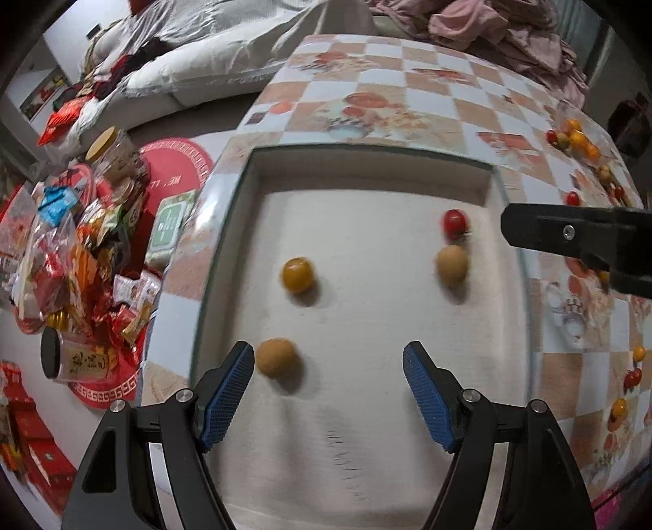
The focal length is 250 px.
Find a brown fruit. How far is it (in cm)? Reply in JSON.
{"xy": [277, 363], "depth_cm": 13.8}
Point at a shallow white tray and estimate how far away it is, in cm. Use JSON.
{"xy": [261, 163], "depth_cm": 19.7}
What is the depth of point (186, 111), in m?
1.16
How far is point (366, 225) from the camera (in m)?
0.19
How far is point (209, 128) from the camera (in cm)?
107.0
